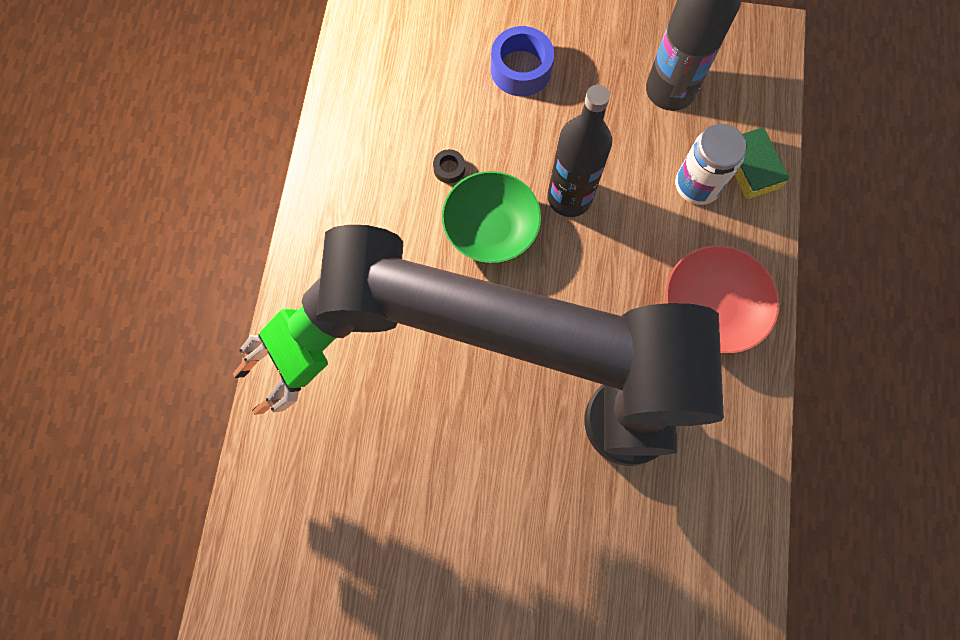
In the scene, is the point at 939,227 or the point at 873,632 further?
the point at 939,227

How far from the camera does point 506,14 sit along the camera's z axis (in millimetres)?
1371

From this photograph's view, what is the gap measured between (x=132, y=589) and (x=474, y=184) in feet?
4.72

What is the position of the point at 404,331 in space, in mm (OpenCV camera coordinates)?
(-119, 18, 1207)

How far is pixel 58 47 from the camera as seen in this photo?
2.38 m

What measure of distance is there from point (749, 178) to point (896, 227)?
1262 millimetres

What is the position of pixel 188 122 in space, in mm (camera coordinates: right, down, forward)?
(-879, -596, 2315)

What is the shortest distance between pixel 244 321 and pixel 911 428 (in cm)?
184.9

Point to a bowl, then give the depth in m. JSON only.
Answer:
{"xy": [491, 216], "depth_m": 1.258}

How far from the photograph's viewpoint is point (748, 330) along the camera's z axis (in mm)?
1197

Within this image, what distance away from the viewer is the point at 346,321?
37.39 inches

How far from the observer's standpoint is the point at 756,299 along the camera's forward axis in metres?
1.21

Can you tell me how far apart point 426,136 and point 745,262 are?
0.56 metres

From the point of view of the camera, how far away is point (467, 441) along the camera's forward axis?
3.808 feet

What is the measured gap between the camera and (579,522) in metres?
1.13

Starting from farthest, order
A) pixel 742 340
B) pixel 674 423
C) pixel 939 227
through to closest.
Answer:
pixel 939 227 → pixel 742 340 → pixel 674 423

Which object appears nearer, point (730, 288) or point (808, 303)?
point (730, 288)

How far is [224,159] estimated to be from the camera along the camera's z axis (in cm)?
228.2
